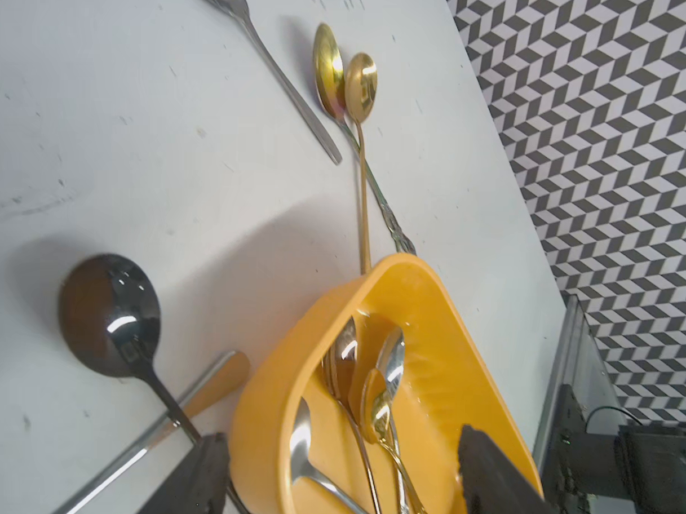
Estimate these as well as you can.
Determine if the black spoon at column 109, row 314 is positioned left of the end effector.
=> yep
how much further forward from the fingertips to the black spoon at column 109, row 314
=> Projected onto the approach axis, the distance from the fingertips to the black spoon at column 109, row 314 comes to 62 mm.
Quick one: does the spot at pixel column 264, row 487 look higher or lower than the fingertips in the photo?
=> The spot at pixel column 264, row 487 is lower in the photo.
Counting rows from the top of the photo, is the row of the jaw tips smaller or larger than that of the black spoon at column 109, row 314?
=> The row number is larger for the jaw tips.
